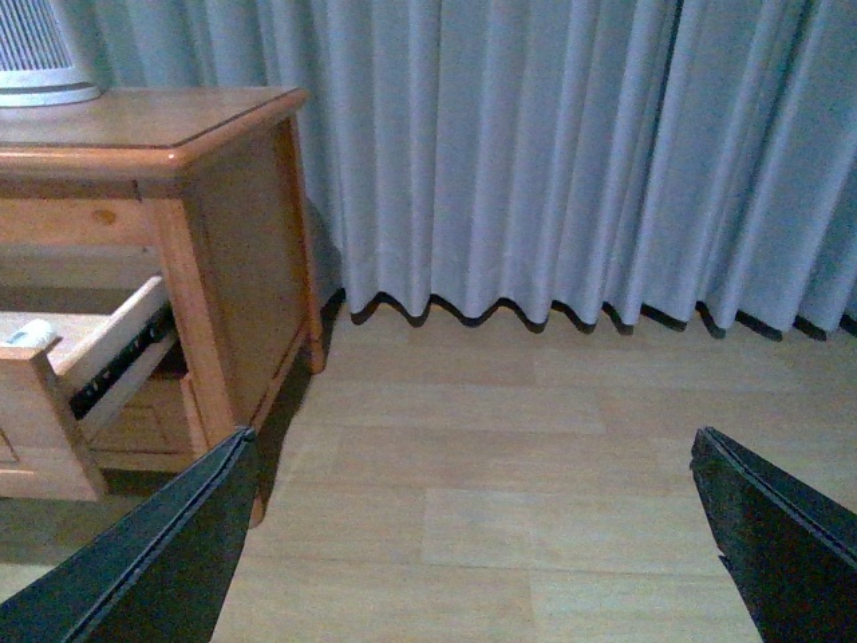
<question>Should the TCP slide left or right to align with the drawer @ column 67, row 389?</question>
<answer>Easy: left.</answer>
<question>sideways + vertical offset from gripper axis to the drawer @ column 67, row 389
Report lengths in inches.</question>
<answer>It's 10.8 in left and 6.5 in down.</answer>
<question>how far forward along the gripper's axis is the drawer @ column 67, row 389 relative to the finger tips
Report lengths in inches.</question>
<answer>Close to 9.4 in.</answer>
